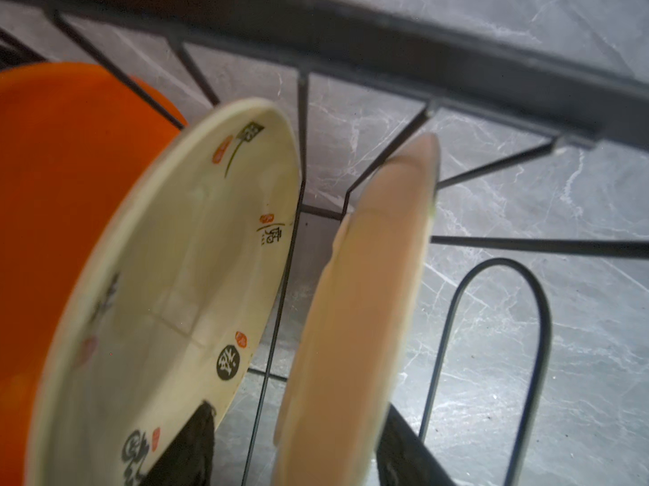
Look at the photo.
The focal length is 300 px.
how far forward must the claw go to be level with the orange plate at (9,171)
That'd be 1.1 inches.
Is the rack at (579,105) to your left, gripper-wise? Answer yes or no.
No.
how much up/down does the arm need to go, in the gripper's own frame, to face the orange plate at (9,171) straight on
The orange plate at (9,171) is 2.6 inches up.
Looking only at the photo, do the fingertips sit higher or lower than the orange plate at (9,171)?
In the photo, the fingertips appear lower than the orange plate at (9,171).
